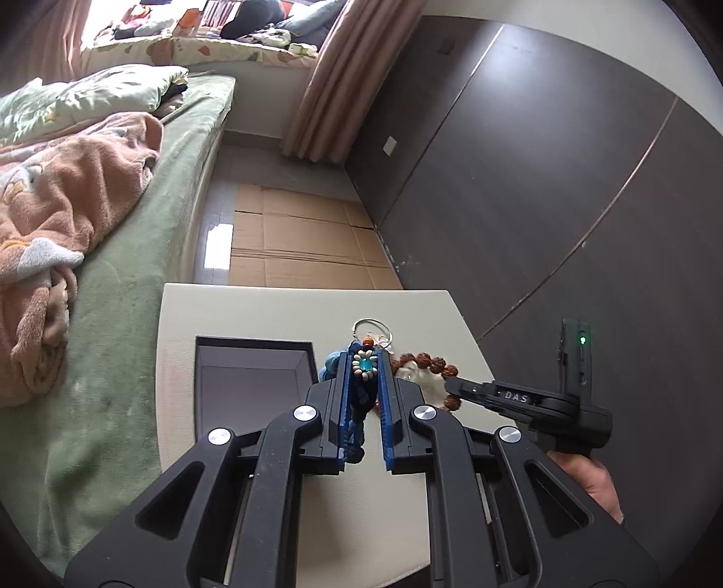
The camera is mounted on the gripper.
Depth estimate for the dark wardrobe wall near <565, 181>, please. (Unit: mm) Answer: 558
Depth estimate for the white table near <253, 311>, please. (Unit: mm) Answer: 302
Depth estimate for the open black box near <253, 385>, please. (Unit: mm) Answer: 246
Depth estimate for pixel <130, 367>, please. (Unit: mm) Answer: 193
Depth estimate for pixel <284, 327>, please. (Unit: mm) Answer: 309
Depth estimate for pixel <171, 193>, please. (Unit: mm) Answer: 371
